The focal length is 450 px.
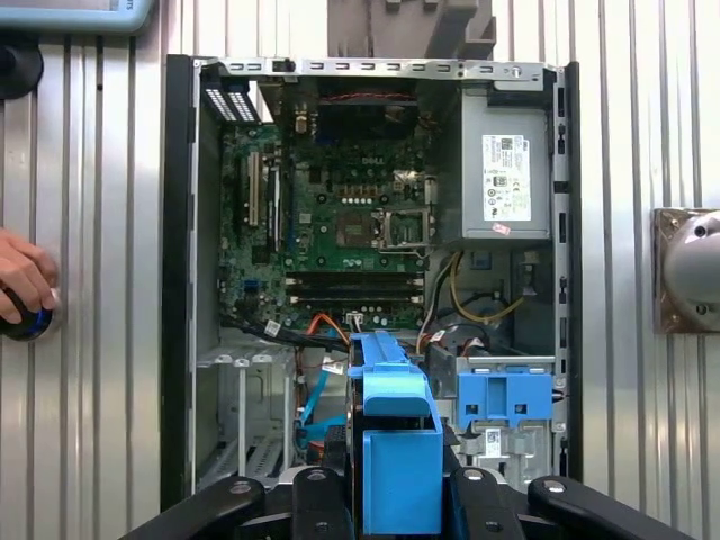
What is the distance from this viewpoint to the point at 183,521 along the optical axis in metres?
0.093

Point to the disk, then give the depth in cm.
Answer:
(393,438), 11.7 cm

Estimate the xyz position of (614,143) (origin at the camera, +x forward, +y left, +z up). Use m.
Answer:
(0.566, -0.329, 0.169)

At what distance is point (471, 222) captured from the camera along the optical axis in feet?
1.303

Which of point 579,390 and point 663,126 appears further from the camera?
point 663,126

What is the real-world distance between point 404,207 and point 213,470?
35.2cm

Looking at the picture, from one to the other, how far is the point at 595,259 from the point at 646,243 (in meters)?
0.069

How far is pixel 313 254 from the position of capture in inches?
20.99

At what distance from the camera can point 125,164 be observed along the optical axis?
54.9 centimetres

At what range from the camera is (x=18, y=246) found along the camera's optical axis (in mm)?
509

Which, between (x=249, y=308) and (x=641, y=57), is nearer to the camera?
(x=249, y=308)

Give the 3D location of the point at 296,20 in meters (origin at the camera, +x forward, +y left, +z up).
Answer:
(0.560, 0.077, 0.322)

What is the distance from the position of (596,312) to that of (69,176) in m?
0.681

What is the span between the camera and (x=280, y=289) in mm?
529

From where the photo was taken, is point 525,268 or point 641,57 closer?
point 525,268

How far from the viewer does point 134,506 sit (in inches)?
21.21

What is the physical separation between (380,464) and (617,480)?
58.6 centimetres

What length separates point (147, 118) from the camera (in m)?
0.551
